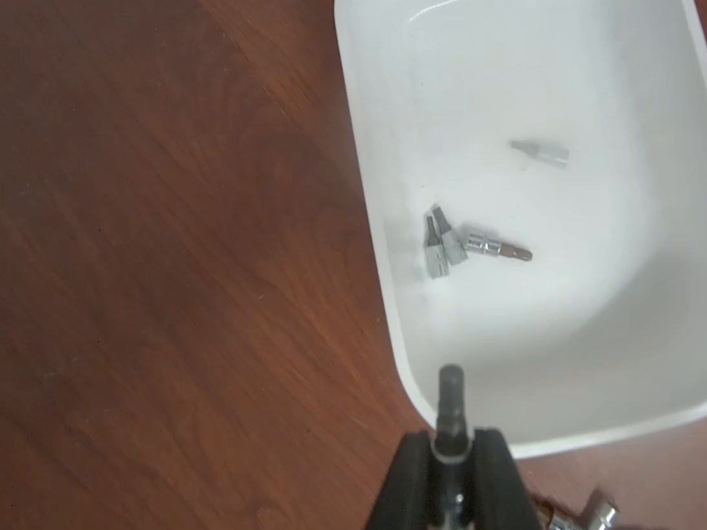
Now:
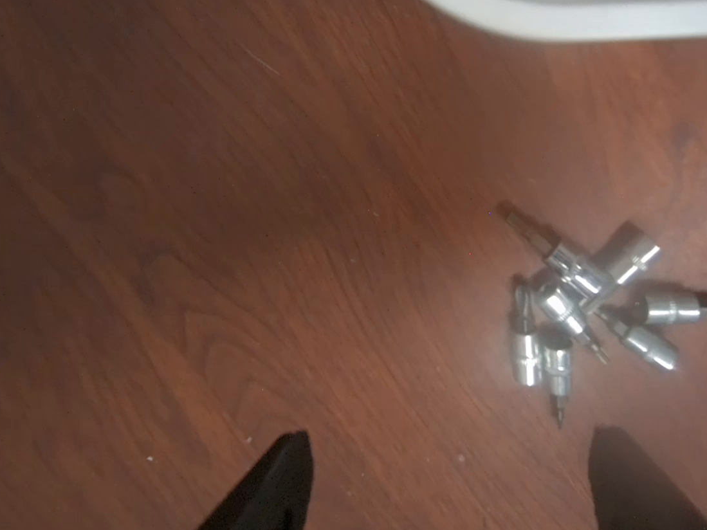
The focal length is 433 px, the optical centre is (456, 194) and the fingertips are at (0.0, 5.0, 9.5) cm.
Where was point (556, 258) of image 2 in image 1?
[555, 525]
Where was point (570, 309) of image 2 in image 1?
out of view
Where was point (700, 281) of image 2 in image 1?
[650, 523]
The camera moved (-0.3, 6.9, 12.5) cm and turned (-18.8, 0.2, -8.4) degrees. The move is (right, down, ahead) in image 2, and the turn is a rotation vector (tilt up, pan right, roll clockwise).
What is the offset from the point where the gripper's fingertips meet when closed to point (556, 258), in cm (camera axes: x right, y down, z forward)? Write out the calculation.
Same point in image 1: (555, 525)
Lens distortion: small, but non-square pixels can throw off triangulation
Depth by eye ≈ 15.7 cm
Right of the camera = (x - centre x) * depth / focal length = (556 - 456) * 15.7 / 433 = 3.6 cm
Down from the camera = (y - centre y) * depth / focal length = (258 - 194) * 15.7 / 433 = 2.3 cm
From the fingertips = (right, down, depth) - fingertips = (3.6, 2.3, 15.7) - (0.0, 5.0, 9.5) = (3.6, -2.7, 6.2) cm
Is that point where the fingertips would close? no
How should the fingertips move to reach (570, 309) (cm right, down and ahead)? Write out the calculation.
Same point in image 1: out of view, so can't triangulate
Depth by eye ≈ 15.6 cm
Right of the camera ≈ 4.1 cm
Down from the camera ≈ 3.9 cm
From the fingertips = (right, down, depth) - fingertips = (4.1, 3.9, 15.6) - (0.0, 5.0, 9.5) = (4.1, -1.1, 6.1) cm
Is that point where the fingertips would close? no
